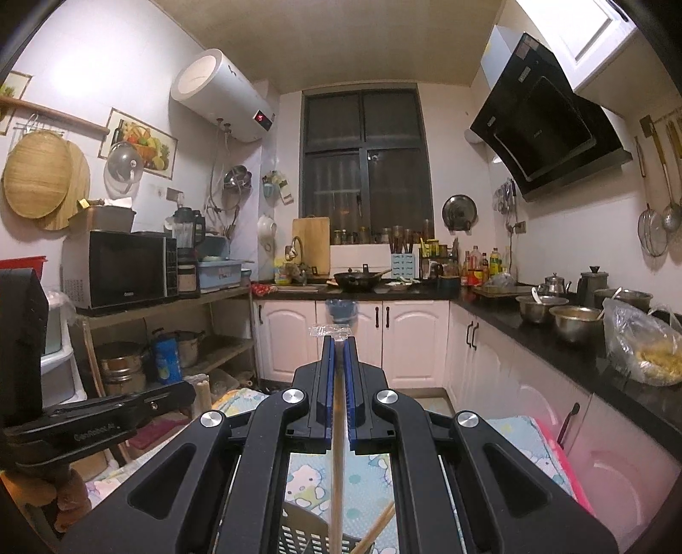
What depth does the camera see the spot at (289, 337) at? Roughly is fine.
1.6 m.
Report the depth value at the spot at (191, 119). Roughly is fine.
1.3 m.
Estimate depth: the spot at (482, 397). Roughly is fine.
0.9 m.
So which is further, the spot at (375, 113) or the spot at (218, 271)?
The spot at (375, 113).
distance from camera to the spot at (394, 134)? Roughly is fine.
2.1 m.
